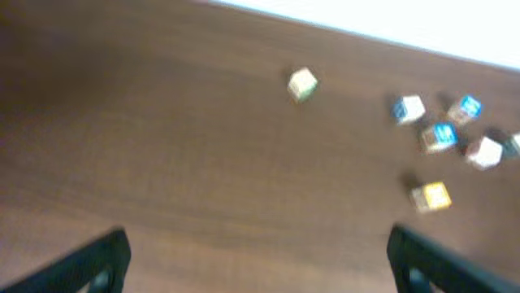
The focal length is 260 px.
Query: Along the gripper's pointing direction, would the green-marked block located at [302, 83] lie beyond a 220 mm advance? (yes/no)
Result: Yes.
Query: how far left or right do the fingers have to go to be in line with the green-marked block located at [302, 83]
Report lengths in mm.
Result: right: 65
